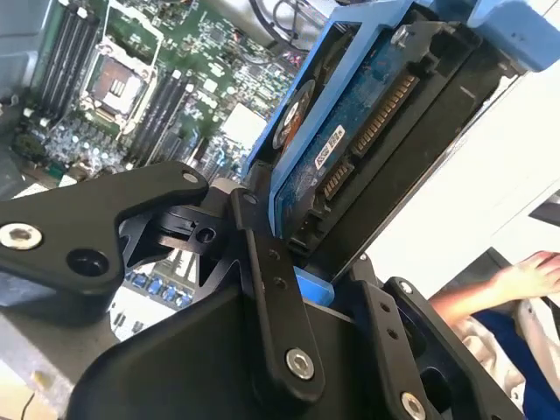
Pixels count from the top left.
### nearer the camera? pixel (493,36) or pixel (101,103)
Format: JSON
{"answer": "pixel (493,36)"}

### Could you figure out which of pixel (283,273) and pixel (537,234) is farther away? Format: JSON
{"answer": "pixel (537,234)"}

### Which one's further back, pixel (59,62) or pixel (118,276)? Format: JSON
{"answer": "pixel (59,62)"}

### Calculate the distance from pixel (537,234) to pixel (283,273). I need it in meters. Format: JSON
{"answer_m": 0.819}

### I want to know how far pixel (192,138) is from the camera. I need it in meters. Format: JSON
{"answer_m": 0.474}

